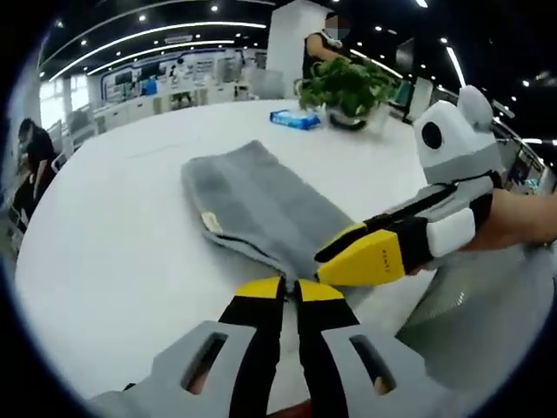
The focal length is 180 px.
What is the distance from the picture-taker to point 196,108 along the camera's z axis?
0.802 meters

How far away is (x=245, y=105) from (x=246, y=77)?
2109mm

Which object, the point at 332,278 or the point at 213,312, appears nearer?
the point at 332,278

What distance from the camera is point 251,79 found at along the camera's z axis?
7.153 ft

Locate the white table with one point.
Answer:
(113, 261)

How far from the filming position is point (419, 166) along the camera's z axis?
50.1 cm

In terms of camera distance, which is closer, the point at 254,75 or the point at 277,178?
the point at 277,178

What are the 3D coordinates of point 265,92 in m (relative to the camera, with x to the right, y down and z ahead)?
(-0.281, -1.487, 2.169)

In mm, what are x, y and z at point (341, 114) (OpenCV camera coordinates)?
(199, -317, 587)

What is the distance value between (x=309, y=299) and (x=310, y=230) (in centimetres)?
13.3

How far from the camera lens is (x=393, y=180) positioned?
0.384 m

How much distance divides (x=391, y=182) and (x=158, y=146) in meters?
0.614

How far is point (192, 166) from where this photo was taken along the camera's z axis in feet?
0.932

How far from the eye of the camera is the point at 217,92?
2.109 metres

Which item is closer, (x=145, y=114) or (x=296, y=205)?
(x=296, y=205)

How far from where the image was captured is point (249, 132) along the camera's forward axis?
1.701 feet

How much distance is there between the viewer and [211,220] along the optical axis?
210 mm

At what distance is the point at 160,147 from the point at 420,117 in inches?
22.00
